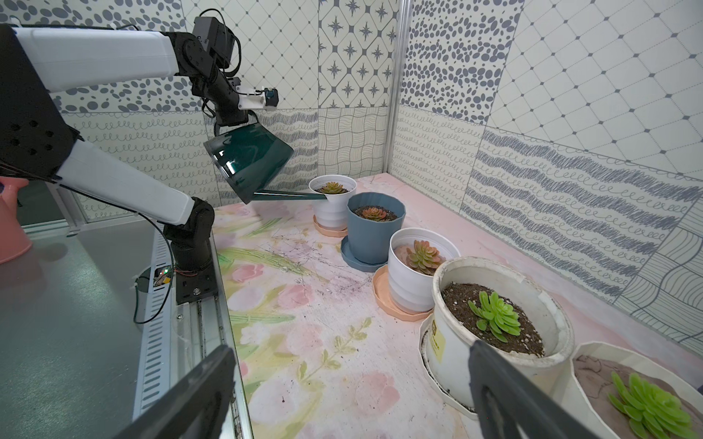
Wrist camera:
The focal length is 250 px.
[INFO] the yellow label offset from fingertips along pointing direction: 7.1 in
[INFO] the blue pot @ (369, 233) left-right relation to gripper: right
[INFO] jaw tips to the blue pot forward along the approach axis: 15.5 in
